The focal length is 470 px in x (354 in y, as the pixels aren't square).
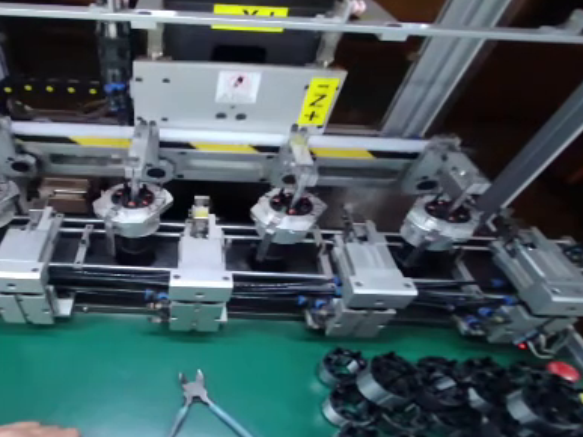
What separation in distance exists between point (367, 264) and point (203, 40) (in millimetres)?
387

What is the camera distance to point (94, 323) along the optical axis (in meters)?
0.55

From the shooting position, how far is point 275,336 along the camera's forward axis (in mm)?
585

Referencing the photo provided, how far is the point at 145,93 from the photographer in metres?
0.55

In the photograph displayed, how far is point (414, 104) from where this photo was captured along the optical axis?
49.58 inches

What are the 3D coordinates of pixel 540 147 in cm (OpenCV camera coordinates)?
(38.8, -15.3, 89.7)

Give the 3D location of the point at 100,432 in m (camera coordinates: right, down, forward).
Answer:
(-0.191, 0.289, 0.442)

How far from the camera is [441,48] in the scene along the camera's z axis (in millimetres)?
1138

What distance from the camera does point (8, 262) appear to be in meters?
0.41

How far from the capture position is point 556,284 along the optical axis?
0.55 m

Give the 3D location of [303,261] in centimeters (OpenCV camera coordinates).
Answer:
(1.0, 7.9, 67.4)

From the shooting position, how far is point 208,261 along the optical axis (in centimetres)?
46.9

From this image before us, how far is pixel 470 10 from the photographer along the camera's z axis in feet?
3.44

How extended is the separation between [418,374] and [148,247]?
369 millimetres
